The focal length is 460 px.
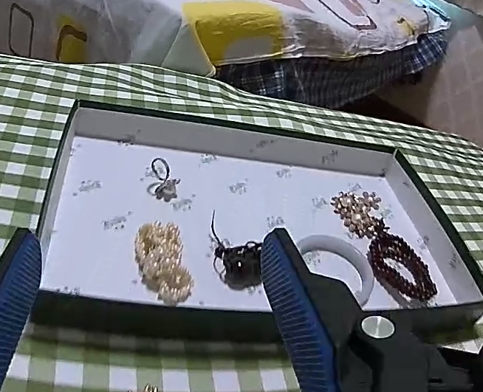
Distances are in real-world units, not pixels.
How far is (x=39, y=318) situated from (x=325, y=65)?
0.823 meters

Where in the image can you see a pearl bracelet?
[164, 261]

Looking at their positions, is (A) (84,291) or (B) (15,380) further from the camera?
(A) (84,291)

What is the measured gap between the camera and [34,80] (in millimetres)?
434

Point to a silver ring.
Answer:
(163, 174)

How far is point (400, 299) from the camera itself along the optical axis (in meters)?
0.342

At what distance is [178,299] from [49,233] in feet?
0.311

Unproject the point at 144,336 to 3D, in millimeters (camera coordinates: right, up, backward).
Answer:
(-54, -84, -256)

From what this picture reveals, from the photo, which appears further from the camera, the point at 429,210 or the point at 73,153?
the point at 429,210

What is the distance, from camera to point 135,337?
254 mm

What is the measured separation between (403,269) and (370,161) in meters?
0.140

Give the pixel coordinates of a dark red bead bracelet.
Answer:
(403,277)

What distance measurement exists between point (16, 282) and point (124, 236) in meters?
0.220

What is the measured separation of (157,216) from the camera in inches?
13.37

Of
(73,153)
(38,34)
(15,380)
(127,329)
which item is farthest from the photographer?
(38,34)

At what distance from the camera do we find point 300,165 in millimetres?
455

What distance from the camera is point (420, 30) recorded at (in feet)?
4.663

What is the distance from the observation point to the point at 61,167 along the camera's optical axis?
32.3cm

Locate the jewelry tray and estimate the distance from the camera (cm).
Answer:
(262, 190), 40.5 cm

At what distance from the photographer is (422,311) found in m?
0.289

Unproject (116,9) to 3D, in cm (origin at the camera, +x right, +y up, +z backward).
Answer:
(-18.0, 27.3, -61.3)

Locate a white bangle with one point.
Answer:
(333, 261)
